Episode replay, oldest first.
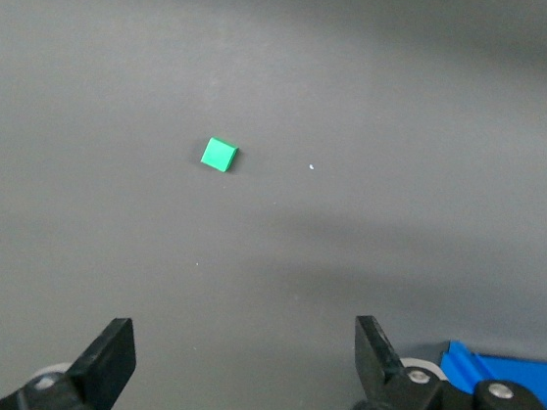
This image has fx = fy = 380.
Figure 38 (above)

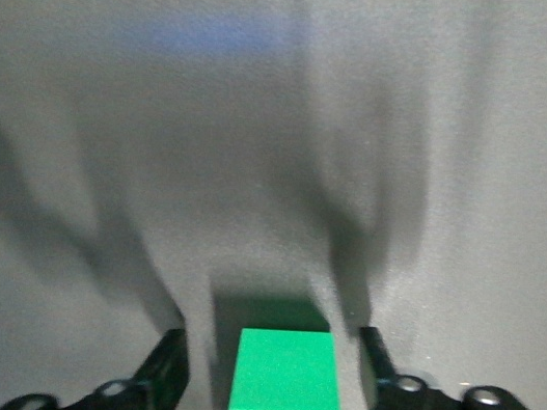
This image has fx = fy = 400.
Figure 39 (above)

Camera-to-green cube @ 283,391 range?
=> Approximately 0.120 m.
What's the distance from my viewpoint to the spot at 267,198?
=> Approximately 0.129 m.
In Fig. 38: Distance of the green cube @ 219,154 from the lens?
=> Approximately 0.514 m.
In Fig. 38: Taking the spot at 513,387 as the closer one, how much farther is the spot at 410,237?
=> Approximately 0.461 m.
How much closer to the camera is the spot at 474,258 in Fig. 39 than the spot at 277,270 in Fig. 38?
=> 0.440 m.
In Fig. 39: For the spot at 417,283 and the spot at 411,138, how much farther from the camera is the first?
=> Approximately 0.024 m.
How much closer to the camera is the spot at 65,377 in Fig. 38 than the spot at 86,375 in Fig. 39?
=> 0.061 m.
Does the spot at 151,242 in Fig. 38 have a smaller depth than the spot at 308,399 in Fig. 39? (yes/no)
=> No.
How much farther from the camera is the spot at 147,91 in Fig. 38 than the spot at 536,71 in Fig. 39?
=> 0.420 m.
